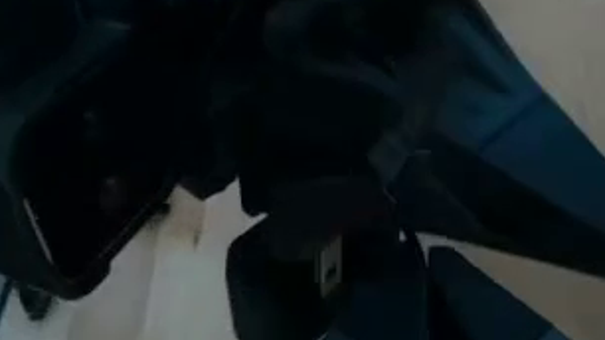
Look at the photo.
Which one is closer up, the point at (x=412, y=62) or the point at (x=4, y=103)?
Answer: point at (x=4, y=103)
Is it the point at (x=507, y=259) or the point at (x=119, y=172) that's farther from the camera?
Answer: point at (x=507, y=259)
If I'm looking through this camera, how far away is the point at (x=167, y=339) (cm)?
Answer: 32.2
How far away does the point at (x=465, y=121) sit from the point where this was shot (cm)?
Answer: 14.5
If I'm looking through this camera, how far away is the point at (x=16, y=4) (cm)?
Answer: 12.7
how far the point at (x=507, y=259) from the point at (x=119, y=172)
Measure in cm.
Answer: 12.3
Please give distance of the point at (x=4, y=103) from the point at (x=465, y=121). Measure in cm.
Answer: 9.6
